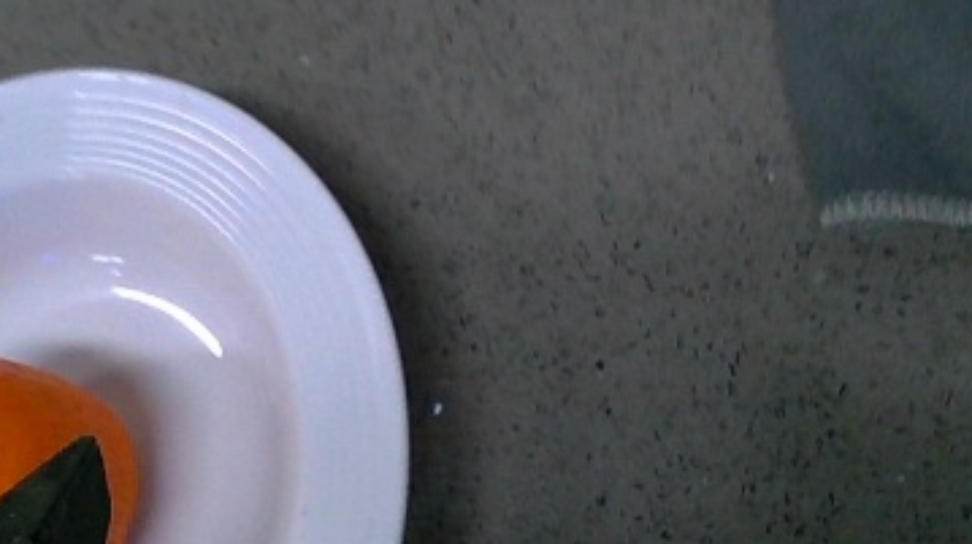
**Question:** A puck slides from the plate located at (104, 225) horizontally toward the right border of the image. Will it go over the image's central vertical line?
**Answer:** Yes

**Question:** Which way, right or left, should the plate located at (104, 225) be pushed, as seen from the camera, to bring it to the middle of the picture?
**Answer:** Right

